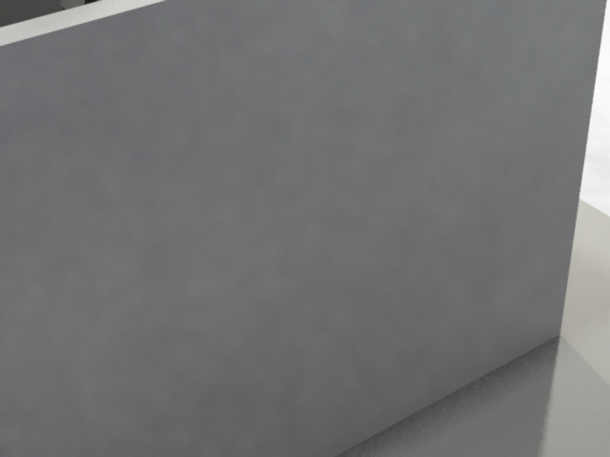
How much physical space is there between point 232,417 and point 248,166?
0.350 feet

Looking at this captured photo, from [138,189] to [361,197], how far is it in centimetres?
9.4

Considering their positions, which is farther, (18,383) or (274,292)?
(274,292)

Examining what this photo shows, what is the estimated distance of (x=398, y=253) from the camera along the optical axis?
420mm

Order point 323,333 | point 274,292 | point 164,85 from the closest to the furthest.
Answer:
point 164,85, point 274,292, point 323,333

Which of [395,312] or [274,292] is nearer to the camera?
[274,292]

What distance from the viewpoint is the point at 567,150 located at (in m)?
0.454

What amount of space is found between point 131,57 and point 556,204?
227 mm

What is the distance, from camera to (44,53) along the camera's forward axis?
0.292 meters

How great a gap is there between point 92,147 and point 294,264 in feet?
0.329

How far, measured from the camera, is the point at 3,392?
33.8cm

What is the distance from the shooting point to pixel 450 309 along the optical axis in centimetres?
45.7

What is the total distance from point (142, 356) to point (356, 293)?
93 millimetres

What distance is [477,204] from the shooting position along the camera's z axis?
1.426ft

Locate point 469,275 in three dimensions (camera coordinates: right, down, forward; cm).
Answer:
(6.9, 2.0, 45.4)

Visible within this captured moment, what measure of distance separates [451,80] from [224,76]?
0.099 metres

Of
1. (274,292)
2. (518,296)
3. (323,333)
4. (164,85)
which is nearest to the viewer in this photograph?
(164,85)

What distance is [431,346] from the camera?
1.513 ft

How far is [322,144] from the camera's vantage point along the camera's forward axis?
1.210 feet

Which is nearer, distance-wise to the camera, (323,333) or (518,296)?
(323,333)

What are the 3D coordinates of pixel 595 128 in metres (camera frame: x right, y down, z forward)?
(0.640, -0.222, 2.375)

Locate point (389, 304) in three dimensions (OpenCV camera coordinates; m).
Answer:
(0.034, 0.030, 0.431)

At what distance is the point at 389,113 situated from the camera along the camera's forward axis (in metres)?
0.381
